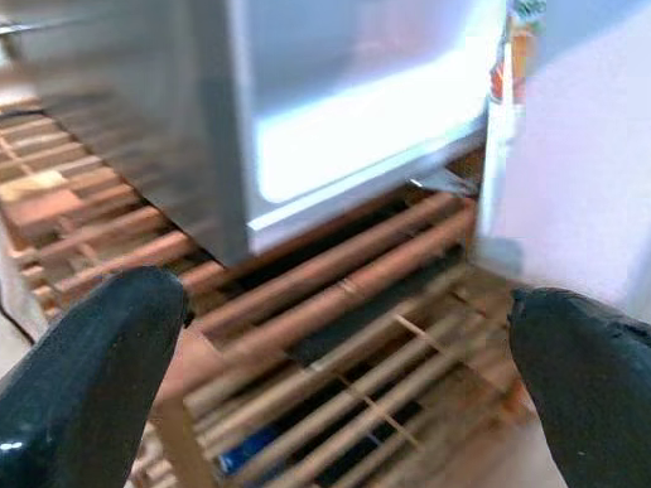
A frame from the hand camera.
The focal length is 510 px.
[request] Are the camera and the spot at pixel [604, 387] less than 0.1 m apart?
[reply] yes
[request] what depth is the spot at pixel [245, 144] at
[reply] 0.29 m
[request] Tell me the distance between the camera and the spot at pixel [125, 207].
[reply] 0.42 m
[request] Can you tell how far the spot at pixel [232, 42] is from the camera?
[reply] 0.25 m
